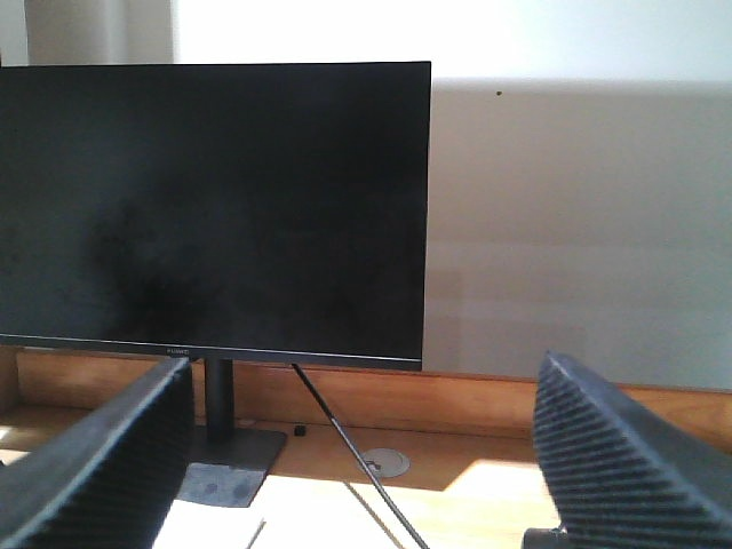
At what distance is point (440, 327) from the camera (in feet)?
3.242

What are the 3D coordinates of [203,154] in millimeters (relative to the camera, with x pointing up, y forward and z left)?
(106, 604, 174)

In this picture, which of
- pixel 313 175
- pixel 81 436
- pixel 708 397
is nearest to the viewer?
pixel 81 436

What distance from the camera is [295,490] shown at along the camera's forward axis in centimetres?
65.7

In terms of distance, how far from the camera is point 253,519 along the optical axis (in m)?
0.591

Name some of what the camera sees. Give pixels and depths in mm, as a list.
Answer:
- dark monitor (219, 206): 610 mm

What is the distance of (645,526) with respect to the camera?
0.239 feet

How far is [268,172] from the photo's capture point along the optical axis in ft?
1.960

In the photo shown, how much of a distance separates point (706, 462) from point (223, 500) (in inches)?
24.86

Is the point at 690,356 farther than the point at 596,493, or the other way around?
the point at 690,356

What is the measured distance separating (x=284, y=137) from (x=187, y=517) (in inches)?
15.96

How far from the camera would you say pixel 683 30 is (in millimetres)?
911

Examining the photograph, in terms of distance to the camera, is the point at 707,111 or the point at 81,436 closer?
the point at 81,436

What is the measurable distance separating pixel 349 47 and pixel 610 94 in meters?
0.445

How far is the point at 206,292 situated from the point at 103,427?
0.556 meters

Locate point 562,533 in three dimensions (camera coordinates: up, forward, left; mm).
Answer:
(-49, 100, -34)

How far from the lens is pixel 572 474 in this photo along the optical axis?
0.319 ft

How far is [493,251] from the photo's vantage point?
972mm
